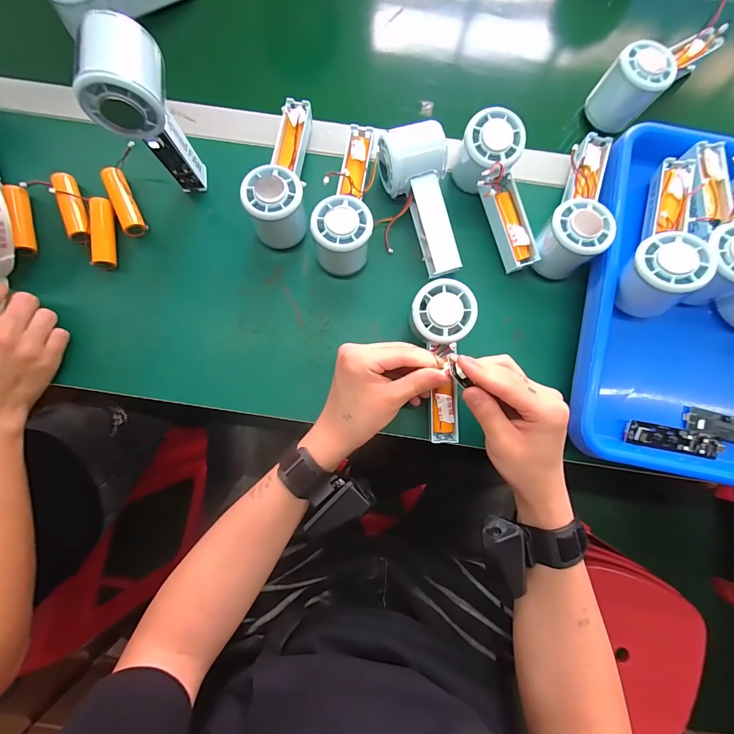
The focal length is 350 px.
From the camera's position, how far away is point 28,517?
342mm

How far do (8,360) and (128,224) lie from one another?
0.17 metres

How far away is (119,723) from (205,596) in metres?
0.08

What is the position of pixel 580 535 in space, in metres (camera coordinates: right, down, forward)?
(0.182, 0.143, 0.308)

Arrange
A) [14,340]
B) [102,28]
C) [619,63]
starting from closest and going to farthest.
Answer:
1. [102,28]
2. [14,340]
3. [619,63]

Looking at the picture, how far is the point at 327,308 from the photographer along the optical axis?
380mm

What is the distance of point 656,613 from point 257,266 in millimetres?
893

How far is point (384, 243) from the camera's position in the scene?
0.38 meters

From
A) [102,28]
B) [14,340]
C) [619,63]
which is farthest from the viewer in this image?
[619,63]

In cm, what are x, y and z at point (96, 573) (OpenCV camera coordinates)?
(-46.1, 35.0, 58.7)

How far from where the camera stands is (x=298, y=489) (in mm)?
315

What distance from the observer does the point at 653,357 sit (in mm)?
444

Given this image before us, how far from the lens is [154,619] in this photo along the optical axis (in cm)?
30.0

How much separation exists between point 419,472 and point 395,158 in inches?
27.23

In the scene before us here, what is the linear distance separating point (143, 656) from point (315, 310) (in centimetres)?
33.2

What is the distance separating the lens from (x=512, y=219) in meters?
0.36

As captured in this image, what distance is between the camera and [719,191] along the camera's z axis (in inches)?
13.63

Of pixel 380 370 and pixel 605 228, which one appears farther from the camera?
pixel 605 228

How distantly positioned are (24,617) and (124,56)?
49.3 centimetres

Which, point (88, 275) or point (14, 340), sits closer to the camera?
point (14, 340)

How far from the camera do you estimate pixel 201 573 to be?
30.6 centimetres

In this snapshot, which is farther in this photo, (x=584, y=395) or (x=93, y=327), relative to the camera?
(x=93, y=327)

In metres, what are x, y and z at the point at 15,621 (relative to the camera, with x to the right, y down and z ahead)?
(-0.326, 0.235, 0.318)
